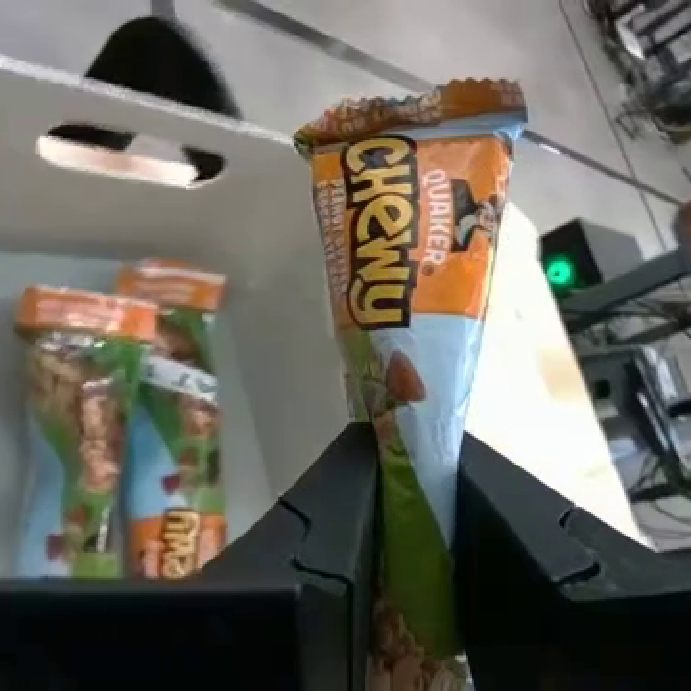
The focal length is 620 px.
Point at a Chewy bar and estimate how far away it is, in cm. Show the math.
Pixel: (173, 488)
Endpoints: (130, 419), (218, 418)
Apparent size = sqrt((218 - 130)**2 + (419 - 418)**2) = 88 px
Physical size ~ 2.9 cm
Depth = focal length * physical size / apparent size = 620 * 2.9 / 88 = 20.4 cm
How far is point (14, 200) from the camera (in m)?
0.185
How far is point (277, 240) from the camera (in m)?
0.238
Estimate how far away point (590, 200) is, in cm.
316.7
